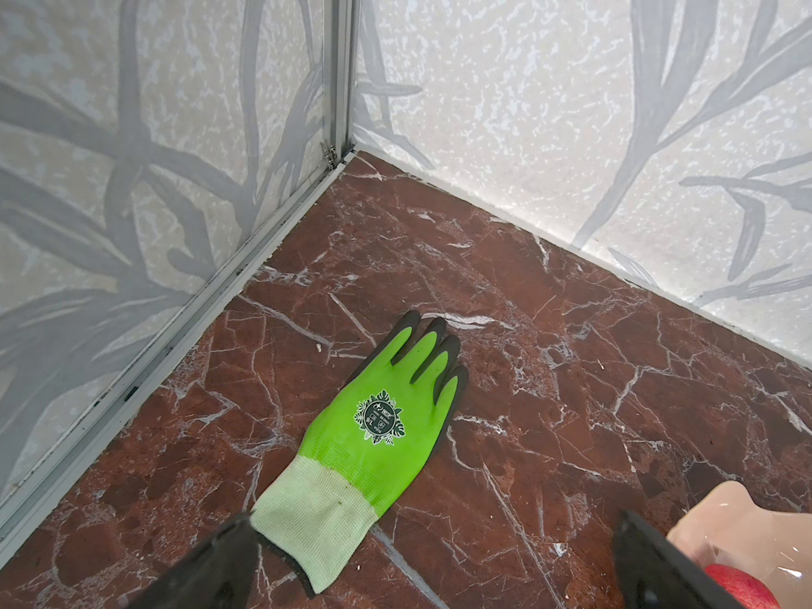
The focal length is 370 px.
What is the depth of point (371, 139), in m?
0.554
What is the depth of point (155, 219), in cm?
32.3
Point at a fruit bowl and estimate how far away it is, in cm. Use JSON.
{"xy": [789, 547], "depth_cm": 33.3}
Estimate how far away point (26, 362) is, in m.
0.266
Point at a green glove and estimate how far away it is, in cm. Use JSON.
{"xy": [368, 442], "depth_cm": 31.5}
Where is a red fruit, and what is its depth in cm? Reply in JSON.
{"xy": [745, 588], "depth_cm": 29.2}
